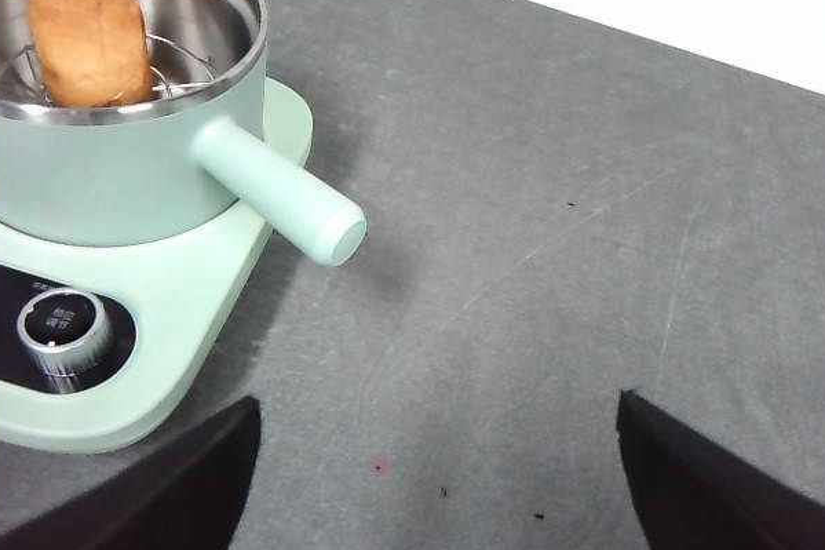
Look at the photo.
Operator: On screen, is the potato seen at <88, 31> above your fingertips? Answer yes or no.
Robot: yes
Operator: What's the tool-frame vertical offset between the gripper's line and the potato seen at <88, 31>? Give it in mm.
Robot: up by 69mm
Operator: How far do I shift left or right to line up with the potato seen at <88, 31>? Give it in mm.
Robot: left by 155mm
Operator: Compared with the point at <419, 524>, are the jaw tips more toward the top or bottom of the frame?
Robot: top
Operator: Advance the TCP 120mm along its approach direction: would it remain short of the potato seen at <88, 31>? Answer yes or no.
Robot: yes
